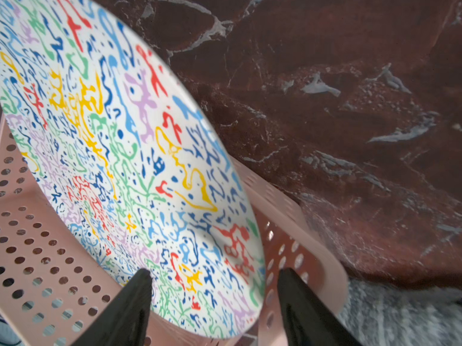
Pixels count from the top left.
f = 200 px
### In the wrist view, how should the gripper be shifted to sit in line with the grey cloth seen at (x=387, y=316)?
Move the gripper 111 mm to the right and 52 mm down.

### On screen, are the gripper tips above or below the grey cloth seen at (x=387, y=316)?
In the frame, the gripper tips are above the grey cloth seen at (x=387, y=316).

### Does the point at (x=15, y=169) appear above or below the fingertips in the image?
The point at (x=15, y=169) appears above the fingertips in the image.

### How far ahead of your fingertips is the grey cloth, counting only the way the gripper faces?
13 mm more.

